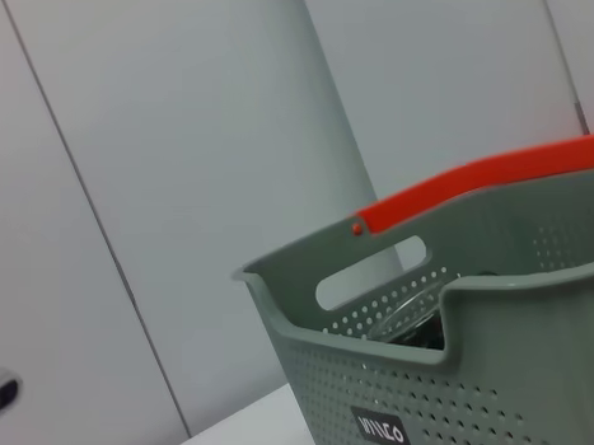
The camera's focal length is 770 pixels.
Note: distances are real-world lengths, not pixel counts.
> Please determine how far apart the point at column 110, row 103 and the point at column 206, row 342 are.
Close to 294 millimetres.
> is the camera less than 600 millimetres away from the point at column 206, row 342
No.
> Depth estimate for the point at column 429, row 387, please.
It's about 362 millimetres away.
> What is the depth value of the point at column 394, row 215?
I'd estimate 648 millimetres.
> When you look at this picture and think about how far things are from the camera, which would you say is nearer, the point at column 364, row 257 or the point at column 80, row 46?
The point at column 364, row 257 is the nearer one.
> Checking: how far is the point at column 317, row 4 from my camera right now?
The camera is 902 millimetres from the point at column 317, row 4.
> How far is the point at column 429, row 387 away from the point at column 317, row 4?
roughly 635 millimetres
> Based on this photo, what's the distance between the point at column 394, row 215 and the point at column 364, row 257?
approx 47 millimetres
